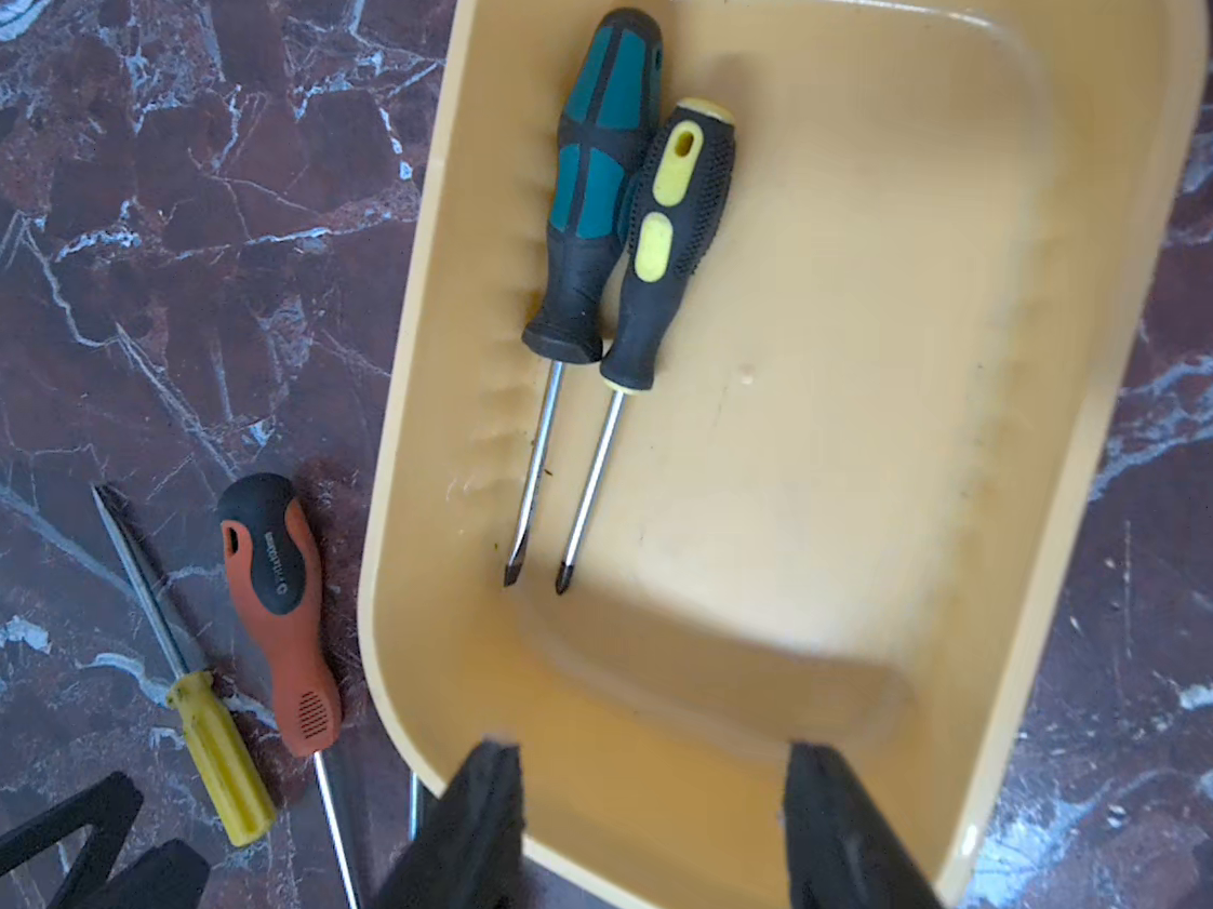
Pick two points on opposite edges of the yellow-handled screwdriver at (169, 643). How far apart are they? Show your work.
True span: about 16.2 cm
Edge pixels: (97, 486), (258, 838)
Apparent span = sqrt((258 - 97)^2 + (838 - 486)^2) = 387 px
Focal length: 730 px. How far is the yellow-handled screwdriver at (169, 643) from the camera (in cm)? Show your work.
Distance = focal length * true span / apparent span = 730 * 16.2 / 387 = 30.6 cm
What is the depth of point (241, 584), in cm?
26.9
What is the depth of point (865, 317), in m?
0.216
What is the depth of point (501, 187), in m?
0.211
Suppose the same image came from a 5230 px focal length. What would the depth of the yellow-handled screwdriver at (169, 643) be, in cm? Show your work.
Distance = focal length * true span / apparent span = 5230 * 16.2 / 387 = 218.9 cm
